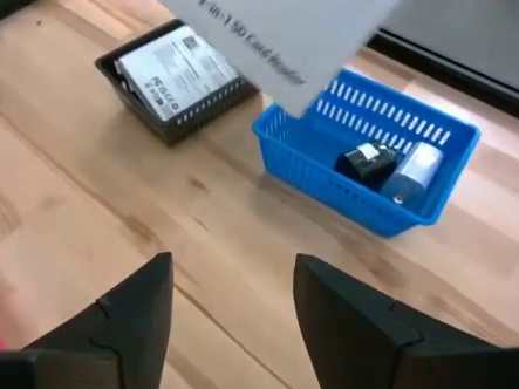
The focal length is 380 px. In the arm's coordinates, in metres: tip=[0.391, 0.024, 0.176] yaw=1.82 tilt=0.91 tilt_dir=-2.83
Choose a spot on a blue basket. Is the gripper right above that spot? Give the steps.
Blue basket: pixel (364, 148)
Spot straight below the gripper: (241, 372)
Offset right in the picture ≈ 0.114 m
Offset up in the picture ≈ 0.173 m
Picture right, in the arm's axes = (cos(yaw), sin(yaw)) = (cos(1.82), sin(1.82)) = (-0.247, 0.969)
Picture up, in the arm's axes = (-sin(yaw), cos(yaw)) = (-0.969, -0.247)
Move = offset right · picture right + offset up · picture up = 0.114 · (-0.247, 0.969) + 0.173 · (-0.969, -0.247) = (-0.196, 0.068) m
Target = tip + move = (0.391, 0.024) + (-0.196, 0.068) = (0.195, 0.092) m
Distance to move = √((-0.196)² + 0.068²) = 0.207 m
Lined up (within 0.02 m)? 0.207 ≥ 0.02, so no
